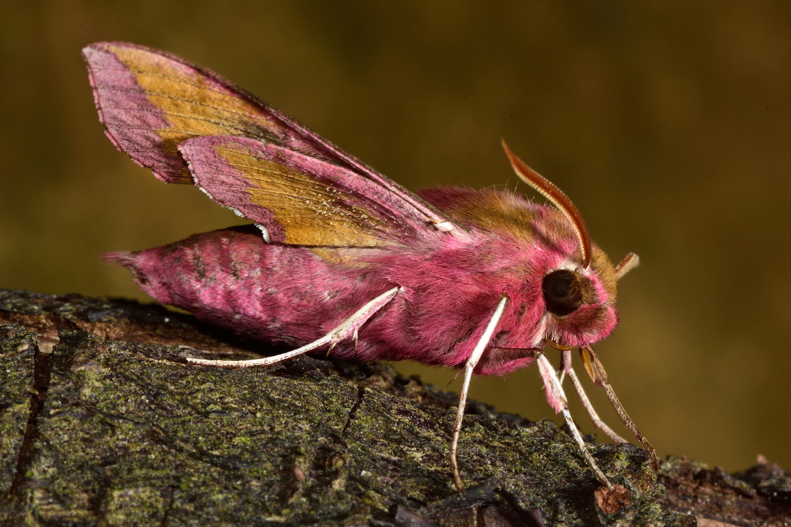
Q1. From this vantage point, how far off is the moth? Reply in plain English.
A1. From the viewpoint of this photo, the moth is 50 millimetres away.

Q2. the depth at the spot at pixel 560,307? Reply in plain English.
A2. The spot at pixel 560,307 is at a depth of 50 millimetres.

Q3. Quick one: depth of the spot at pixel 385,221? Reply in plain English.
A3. The picture puts the spot at pixel 385,221 at a depth of 50 millimetres.

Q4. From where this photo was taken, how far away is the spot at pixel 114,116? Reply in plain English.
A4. The spot at pixel 114,116 has a depth from the camera of 49 millimetres.

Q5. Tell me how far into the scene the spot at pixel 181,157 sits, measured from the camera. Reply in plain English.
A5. The camera sees the spot at pixel 181,157 at a depth of 50 millimetres.

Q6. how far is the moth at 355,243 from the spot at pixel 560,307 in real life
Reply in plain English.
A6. The real-world distance between the spot at pixel 560,307 and the moth at 355,243 is approximately 11 millimetres.

